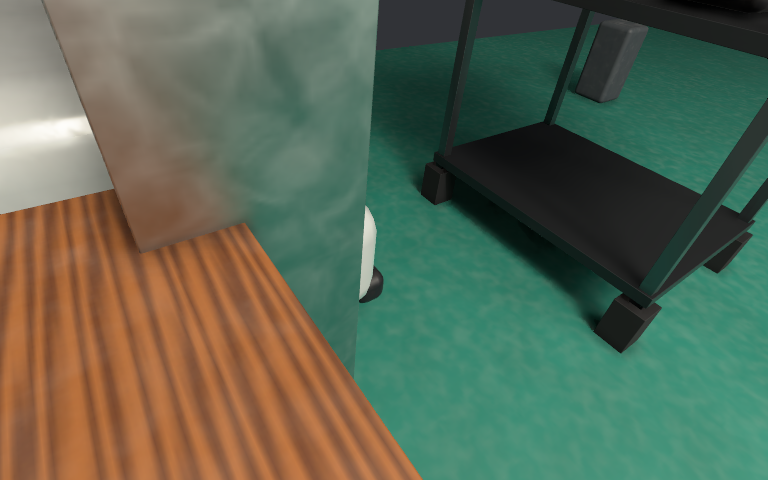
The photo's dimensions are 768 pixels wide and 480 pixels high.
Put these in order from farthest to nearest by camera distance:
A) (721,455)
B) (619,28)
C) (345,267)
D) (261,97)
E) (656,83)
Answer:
(656,83)
(619,28)
(721,455)
(345,267)
(261,97)

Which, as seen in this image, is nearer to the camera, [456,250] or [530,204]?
[530,204]

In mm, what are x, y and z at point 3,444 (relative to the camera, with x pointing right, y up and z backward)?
(-220, -118, -241)

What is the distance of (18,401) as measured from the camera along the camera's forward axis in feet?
0.856

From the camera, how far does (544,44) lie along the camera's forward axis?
163.99 inches

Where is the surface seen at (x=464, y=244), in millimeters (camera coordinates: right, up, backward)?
(318, -18, -1650)

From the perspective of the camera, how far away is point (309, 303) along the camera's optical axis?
1.795 ft

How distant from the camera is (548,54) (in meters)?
3.893

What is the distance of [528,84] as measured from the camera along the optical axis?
3192 mm

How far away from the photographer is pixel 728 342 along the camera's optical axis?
1374 millimetres

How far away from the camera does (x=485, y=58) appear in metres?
3.625

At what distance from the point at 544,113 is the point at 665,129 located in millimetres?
786

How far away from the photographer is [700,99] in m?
3.260

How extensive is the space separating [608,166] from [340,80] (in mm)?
1729

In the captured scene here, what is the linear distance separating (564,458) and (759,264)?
4.437ft

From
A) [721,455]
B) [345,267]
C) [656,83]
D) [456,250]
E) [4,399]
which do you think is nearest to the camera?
[4,399]

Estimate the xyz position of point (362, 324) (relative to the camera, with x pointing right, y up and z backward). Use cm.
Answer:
(-6.7, -26.4, -130.6)

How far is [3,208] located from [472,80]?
3067 mm

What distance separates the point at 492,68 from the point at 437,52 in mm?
529

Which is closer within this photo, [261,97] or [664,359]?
[261,97]

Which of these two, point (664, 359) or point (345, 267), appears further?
point (664, 359)

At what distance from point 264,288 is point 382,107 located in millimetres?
2436

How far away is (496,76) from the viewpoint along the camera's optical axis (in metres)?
3.275
